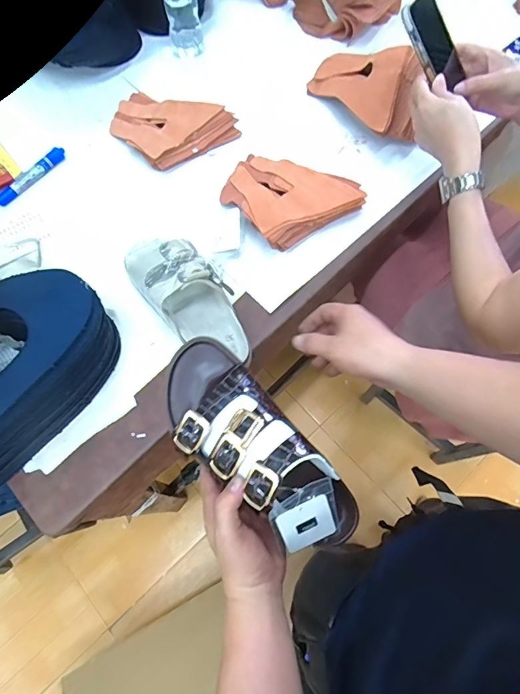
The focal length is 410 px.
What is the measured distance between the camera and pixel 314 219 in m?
0.56

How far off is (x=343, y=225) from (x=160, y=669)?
1121 mm

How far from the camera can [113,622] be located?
1.06m

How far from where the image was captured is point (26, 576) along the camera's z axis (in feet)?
3.69

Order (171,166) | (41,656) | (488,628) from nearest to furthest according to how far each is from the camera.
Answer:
1. (488,628)
2. (171,166)
3. (41,656)

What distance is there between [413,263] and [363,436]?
0.61 metres

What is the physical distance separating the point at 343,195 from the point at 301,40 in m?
0.41

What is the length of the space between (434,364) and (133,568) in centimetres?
109.6

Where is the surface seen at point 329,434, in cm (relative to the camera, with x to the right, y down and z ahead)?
(21.3, 26.6, 124.0)

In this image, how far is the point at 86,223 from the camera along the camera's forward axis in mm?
643

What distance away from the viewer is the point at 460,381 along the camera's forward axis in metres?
0.33

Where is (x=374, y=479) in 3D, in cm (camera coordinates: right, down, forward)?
(33.3, 38.5, 117.9)

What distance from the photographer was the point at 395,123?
0.62 m

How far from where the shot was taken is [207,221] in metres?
0.61

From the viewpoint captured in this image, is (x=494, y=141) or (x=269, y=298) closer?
(x=269, y=298)

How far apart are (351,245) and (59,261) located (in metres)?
0.43

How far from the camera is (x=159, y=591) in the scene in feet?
3.63

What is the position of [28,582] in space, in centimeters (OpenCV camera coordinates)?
(-63.8, 64.7, 111.6)

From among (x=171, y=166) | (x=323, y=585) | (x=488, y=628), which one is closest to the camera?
(x=488, y=628)

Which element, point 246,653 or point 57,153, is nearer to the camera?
point 246,653

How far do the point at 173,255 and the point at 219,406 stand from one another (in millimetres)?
256

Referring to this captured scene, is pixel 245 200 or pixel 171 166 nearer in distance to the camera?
pixel 245 200

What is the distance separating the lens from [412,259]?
772mm
